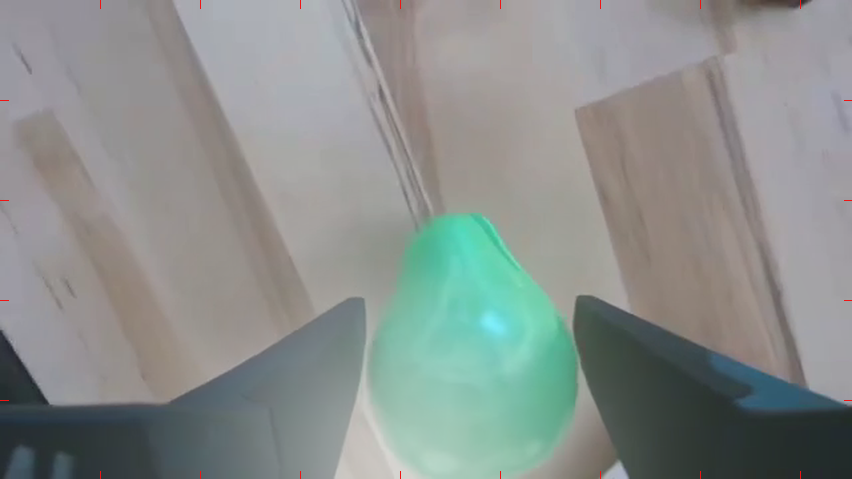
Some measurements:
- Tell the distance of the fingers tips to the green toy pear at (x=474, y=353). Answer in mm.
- 24 mm
